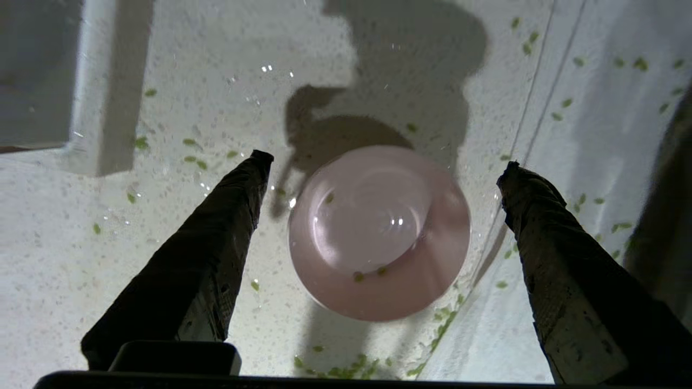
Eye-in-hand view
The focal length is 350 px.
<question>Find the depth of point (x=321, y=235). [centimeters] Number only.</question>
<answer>26.6</answer>
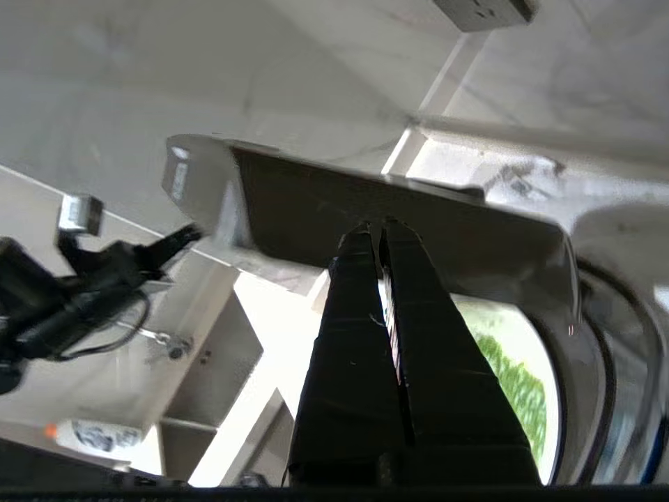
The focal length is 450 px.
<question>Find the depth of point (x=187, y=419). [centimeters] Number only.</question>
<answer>150.2</answer>
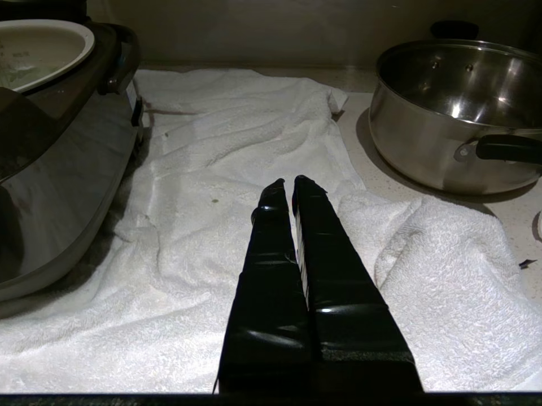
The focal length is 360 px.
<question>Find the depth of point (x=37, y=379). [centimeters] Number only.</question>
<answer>27.8</answer>
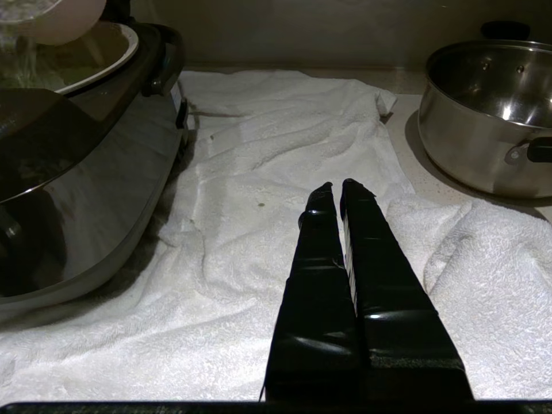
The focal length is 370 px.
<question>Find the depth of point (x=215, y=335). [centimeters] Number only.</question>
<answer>31.7</answer>
